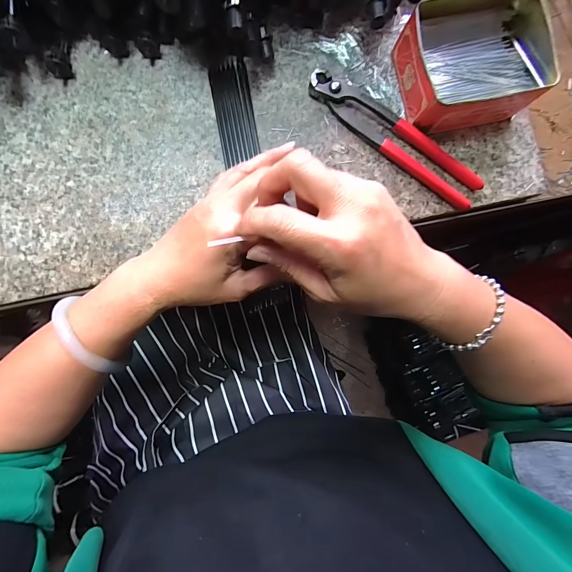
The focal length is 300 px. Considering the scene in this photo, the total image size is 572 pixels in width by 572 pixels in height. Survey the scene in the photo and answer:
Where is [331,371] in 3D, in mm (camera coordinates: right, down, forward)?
(70, 134, 467)

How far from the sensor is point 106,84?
11.31 inches

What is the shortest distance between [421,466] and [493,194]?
271 mm

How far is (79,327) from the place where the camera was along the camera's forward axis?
20.8 cm

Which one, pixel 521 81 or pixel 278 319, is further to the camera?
pixel 278 319

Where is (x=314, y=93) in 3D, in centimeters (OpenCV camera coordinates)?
(2.8, -19.0, 30.2)

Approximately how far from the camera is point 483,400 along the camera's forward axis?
26.9cm

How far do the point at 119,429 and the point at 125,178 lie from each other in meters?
0.314

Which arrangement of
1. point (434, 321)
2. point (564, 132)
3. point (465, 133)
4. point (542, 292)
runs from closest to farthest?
point (434, 321) → point (465, 133) → point (564, 132) → point (542, 292)

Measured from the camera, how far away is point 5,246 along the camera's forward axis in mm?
271

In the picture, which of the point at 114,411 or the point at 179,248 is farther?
the point at 114,411

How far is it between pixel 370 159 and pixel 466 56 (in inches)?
5.01

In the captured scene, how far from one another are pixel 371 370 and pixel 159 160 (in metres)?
1.003

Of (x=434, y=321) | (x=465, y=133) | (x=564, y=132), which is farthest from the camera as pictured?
(x=564, y=132)

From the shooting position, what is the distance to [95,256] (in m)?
0.278

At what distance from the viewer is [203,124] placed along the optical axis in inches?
11.57

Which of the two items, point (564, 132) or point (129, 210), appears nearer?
point (129, 210)

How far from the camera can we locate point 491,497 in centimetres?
20.5

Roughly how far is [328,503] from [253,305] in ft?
0.872

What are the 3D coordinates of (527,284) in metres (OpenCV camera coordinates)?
(0.884, -0.003, 1.130)

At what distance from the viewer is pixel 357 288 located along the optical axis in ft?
0.554

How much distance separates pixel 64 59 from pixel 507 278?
1416 millimetres

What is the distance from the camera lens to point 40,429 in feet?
0.707
